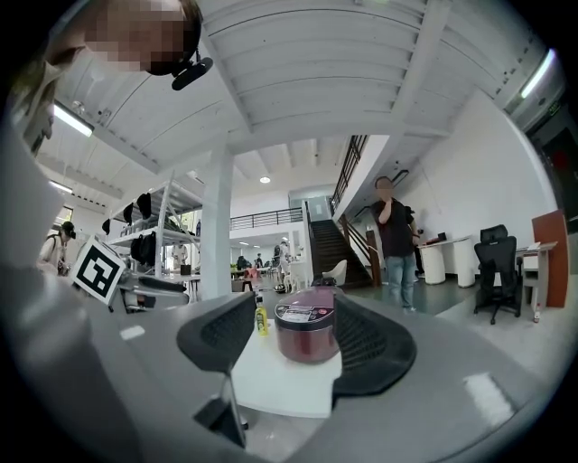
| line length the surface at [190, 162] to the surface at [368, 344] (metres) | 2.5 |
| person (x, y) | [395, 242] |
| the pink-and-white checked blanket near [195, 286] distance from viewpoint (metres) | Pink-and-white checked blanket not found |
